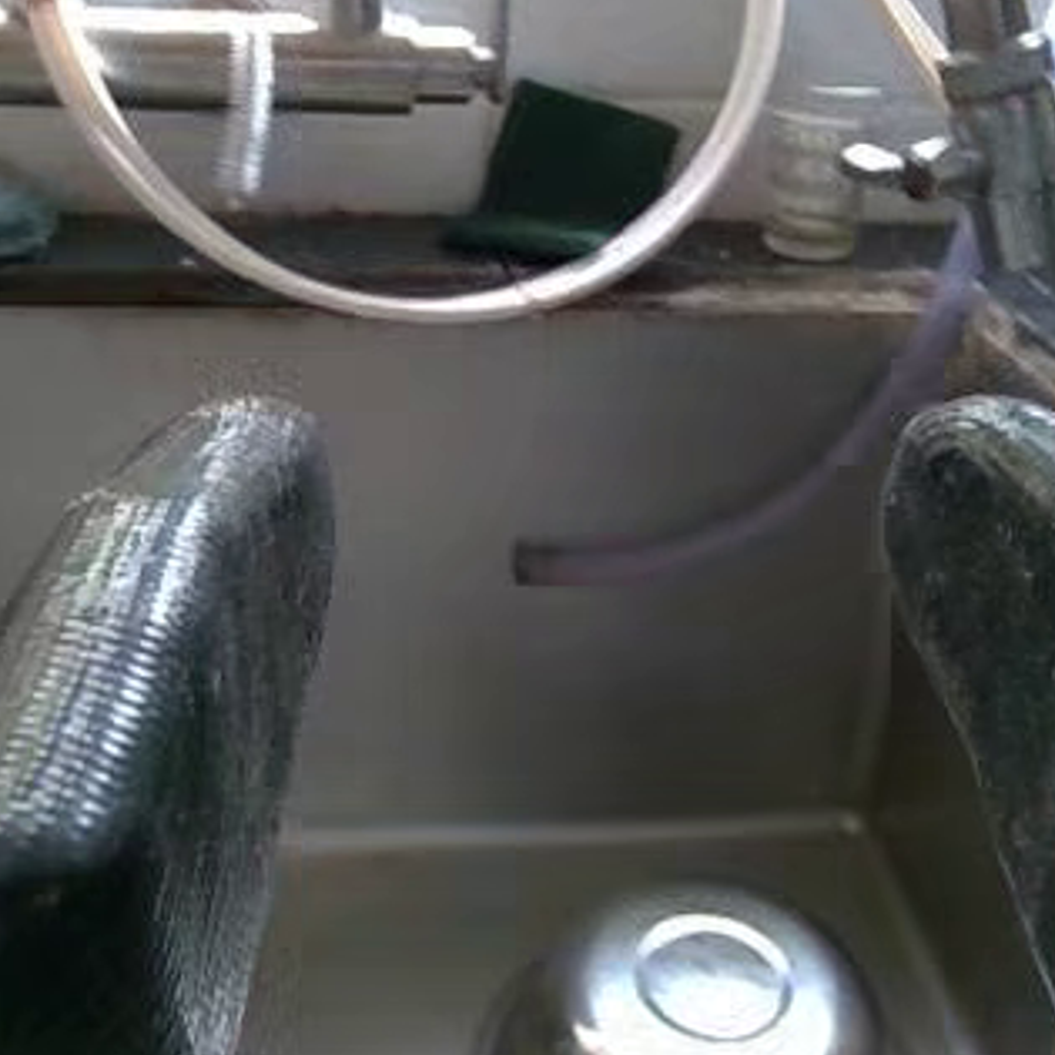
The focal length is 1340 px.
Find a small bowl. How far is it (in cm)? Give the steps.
Position in the image: (698, 1029)
Opposite edges: (490, 1024), (879, 1024)
Apparent size = 879 - 490 = 389 px
Actual size: about 12.1 cm
Depth = focal length * actual size / apparent size = 1340 * 12.1 / 389 = 41.7 cm
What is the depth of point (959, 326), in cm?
44.0
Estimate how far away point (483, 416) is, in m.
0.452
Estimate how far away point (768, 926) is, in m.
0.427
